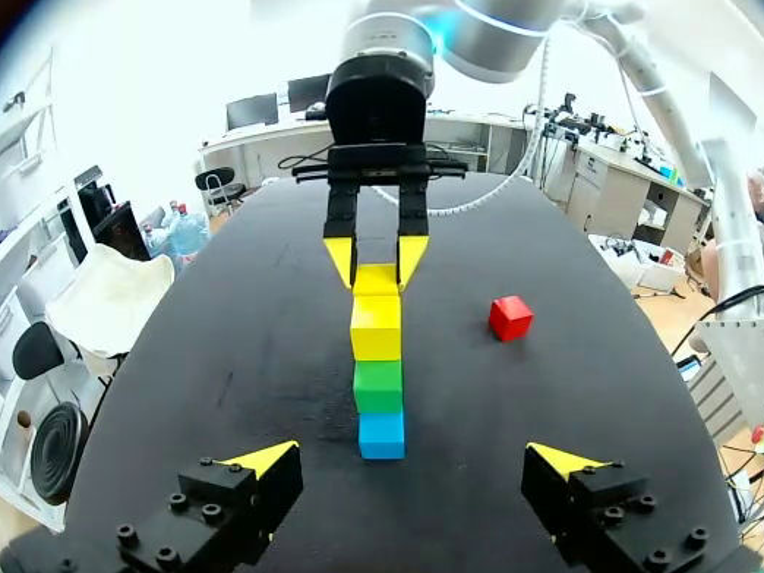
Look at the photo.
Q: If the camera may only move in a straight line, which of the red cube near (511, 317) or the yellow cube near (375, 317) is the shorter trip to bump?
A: The yellow cube
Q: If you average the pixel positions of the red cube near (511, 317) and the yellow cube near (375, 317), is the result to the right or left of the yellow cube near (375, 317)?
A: Right
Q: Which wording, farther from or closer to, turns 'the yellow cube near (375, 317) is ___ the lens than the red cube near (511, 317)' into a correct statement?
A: Closer to
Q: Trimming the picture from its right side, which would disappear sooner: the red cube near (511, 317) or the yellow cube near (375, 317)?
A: The red cube
